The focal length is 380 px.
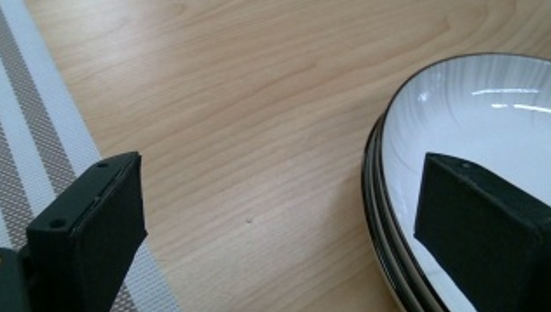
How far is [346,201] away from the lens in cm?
19.4

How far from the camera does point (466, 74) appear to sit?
0.663 ft

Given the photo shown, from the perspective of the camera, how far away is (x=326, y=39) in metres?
0.272

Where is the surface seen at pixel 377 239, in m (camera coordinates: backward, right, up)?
(-0.147, 0.038, -0.032)

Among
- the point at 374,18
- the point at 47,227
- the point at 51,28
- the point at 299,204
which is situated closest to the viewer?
the point at 47,227

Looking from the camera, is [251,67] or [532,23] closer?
[251,67]

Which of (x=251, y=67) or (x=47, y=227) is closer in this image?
(x=47, y=227)

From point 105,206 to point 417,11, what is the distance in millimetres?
311

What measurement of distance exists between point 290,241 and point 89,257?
0.388 feet

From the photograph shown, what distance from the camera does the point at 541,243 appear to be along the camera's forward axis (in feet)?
0.220

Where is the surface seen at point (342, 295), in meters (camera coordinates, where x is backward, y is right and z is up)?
(-0.165, 0.029, -0.060)

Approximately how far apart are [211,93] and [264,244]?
98 millimetres

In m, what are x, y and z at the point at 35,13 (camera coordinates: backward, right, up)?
(-0.239, -0.160, 0.095)

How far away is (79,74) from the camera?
21.4 cm

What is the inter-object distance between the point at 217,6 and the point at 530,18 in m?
0.268

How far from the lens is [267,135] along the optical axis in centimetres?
21.1

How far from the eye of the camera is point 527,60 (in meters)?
0.205

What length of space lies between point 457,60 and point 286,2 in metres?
0.144

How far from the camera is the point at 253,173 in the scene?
0.638 feet

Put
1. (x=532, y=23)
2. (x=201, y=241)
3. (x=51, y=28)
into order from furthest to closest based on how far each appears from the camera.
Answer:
(x=532, y=23) → (x=51, y=28) → (x=201, y=241)

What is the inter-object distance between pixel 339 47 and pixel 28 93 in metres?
0.198

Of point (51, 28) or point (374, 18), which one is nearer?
point (51, 28)

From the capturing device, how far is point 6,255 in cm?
6.0
